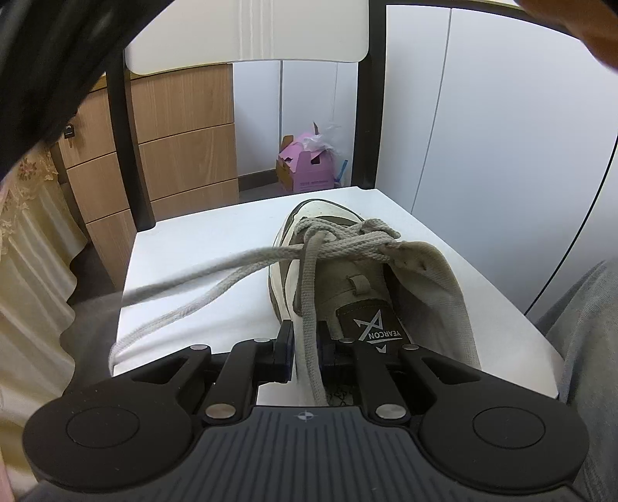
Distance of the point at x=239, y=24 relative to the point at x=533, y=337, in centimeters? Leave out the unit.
45.4

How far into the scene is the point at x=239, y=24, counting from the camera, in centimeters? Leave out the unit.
24.2

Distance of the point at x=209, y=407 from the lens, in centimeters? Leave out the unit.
6.0

